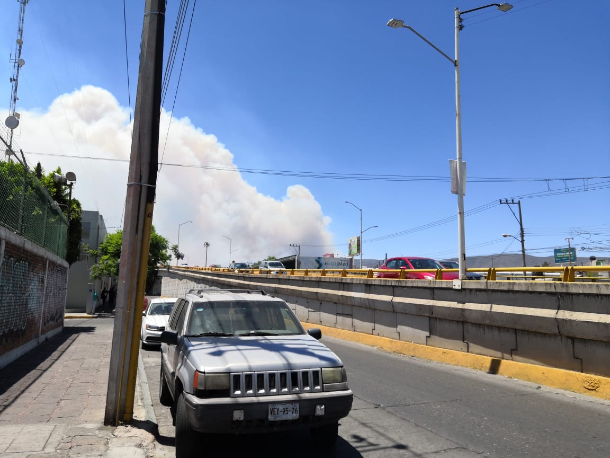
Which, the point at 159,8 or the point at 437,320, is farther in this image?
the point at 437,320

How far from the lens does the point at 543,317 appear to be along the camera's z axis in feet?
29.0

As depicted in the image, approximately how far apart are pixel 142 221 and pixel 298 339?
104 inches

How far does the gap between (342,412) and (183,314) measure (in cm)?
268

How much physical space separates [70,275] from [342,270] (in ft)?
113

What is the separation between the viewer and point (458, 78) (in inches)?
528

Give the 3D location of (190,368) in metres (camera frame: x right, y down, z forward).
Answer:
(-1.14, 1.39, 4.55)

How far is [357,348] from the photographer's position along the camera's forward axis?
1378cm

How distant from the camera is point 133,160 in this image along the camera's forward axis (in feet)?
20.2

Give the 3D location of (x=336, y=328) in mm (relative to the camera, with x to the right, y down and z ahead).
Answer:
(1228, 3869, 17750)

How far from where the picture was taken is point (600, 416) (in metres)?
6.53

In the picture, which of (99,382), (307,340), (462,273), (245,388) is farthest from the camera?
(462,273)

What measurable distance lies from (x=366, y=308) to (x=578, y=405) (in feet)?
28.9

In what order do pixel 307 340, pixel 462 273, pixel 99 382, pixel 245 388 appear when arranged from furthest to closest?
pixel 462 273, pixel 99 382, pixel 307 340, pixel 245 388

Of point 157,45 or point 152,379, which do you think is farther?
point 152,379

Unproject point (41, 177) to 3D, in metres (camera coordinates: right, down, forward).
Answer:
(-14.62, -2.83, 25.23)

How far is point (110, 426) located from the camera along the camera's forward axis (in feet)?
18.4

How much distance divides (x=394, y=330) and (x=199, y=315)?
9302 millimetres

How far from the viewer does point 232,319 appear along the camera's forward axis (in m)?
5.78

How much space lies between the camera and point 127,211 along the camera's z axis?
608 centimetres

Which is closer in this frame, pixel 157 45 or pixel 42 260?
pixel 157 45

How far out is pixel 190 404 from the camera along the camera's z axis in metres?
4.30

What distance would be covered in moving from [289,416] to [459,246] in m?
9.02
